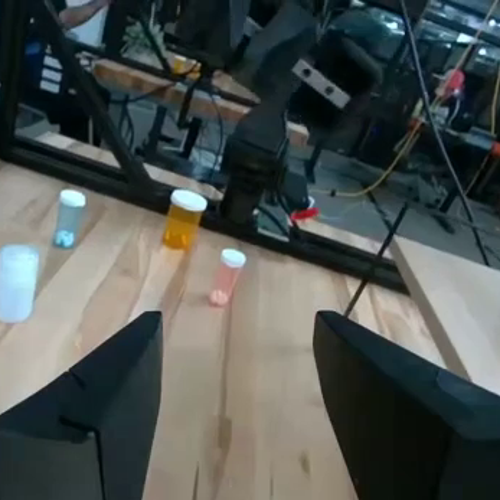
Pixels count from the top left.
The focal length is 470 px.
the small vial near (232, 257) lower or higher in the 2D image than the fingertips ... Higher.
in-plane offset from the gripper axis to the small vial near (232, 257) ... Right: 1.8 cm / down: 12.1 cm.
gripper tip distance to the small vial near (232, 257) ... 40.1 cm.
